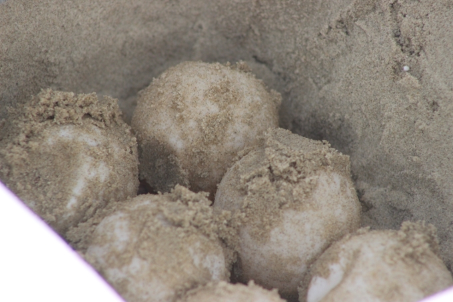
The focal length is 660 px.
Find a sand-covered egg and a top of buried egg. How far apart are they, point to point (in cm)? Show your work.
Sand-covered egg: pixel (287, 207), depth ≈ 17.5 cm
Top of buried egg: pixel (200, 123), depth ≈ 19.2 cm
Difference across the image ≈ 3.3 cm
Depth difference = 19.2 - 17.5 = 1.7 cm
Total distance = √(difference across the image² + depth difference²) = √(3.3² + 1.7²) = 3.7 cm
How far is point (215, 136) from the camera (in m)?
0.19
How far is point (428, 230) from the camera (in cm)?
17.0
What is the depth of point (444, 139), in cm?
18.2
